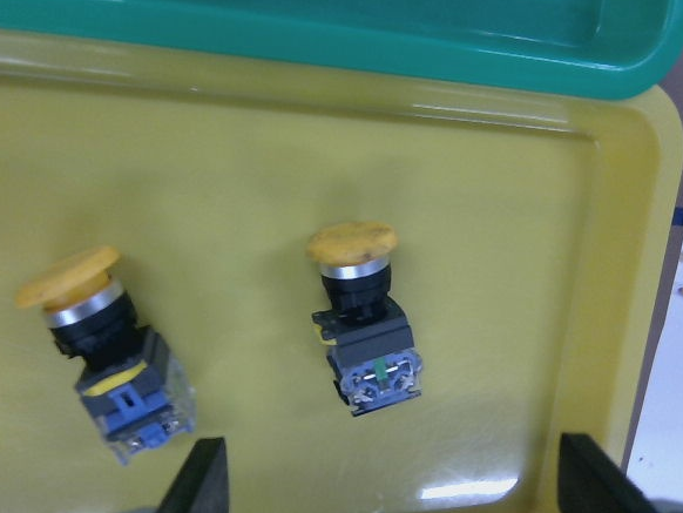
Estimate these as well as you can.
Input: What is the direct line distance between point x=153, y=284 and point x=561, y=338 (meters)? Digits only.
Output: 0.218
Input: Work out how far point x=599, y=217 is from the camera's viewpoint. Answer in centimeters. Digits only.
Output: 28.3
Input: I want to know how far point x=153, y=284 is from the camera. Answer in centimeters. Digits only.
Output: 25.0
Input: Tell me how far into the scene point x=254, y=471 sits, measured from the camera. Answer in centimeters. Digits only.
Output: 28.3
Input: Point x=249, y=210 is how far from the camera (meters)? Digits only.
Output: 0.253
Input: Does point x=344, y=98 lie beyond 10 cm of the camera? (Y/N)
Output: Y
